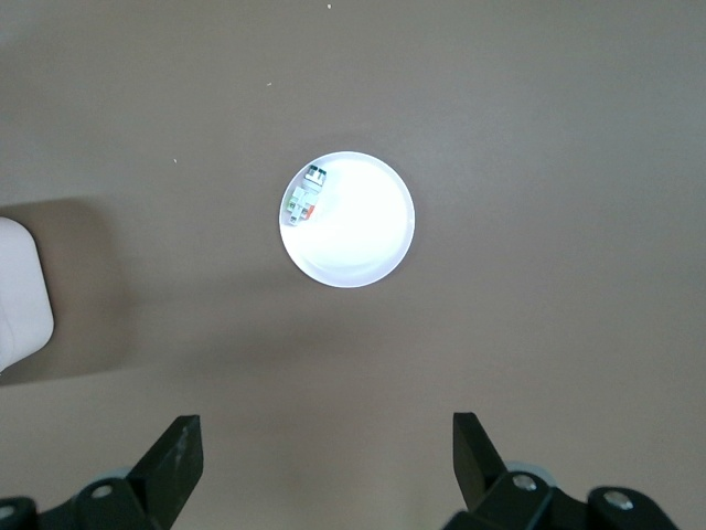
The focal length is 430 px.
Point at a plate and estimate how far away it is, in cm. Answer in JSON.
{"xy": [354, 240], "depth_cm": 60.0}
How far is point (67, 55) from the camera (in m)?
0.575
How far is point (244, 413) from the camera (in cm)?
63.8
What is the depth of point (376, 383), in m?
0.629
